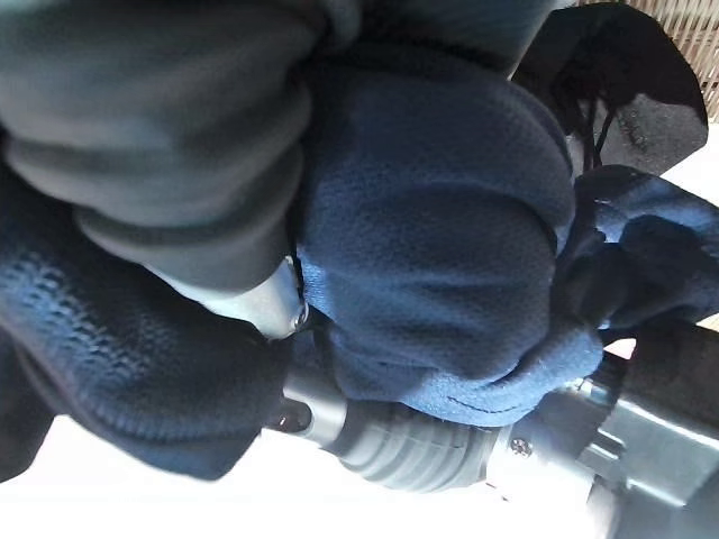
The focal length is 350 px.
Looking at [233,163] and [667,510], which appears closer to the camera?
[233,163]

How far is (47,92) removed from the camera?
0.04 meters

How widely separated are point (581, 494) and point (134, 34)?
0.16 metres

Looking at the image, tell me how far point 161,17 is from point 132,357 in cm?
5.2

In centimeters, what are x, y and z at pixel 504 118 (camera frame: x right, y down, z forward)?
(2.6, -2.7, 5.8)

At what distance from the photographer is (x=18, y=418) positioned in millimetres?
81

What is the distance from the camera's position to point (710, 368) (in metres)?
0.10

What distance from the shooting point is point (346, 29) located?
0.06 meters

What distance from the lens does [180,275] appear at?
0.06 metres

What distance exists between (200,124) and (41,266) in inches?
1.56

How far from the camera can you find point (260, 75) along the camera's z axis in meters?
0.05

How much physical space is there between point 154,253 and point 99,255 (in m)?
0.01

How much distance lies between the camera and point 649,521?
10.3 centimetres

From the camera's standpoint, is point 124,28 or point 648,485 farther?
point 648,485

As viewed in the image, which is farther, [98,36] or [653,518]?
[653,518]

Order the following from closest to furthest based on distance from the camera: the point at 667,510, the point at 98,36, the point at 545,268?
1. the point at 98,36
2. the point at 545,268
3. the point at 667,510

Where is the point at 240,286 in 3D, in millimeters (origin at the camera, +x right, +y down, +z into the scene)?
(-18, 0, 62)

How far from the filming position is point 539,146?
6.0 cm

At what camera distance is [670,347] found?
0.10 meters

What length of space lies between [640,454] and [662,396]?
0.061 feet

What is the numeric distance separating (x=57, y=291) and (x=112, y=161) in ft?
0.09

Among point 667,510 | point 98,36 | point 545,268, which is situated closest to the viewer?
point 98,36

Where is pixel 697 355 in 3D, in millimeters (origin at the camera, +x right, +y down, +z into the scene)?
(99, 19, 98)
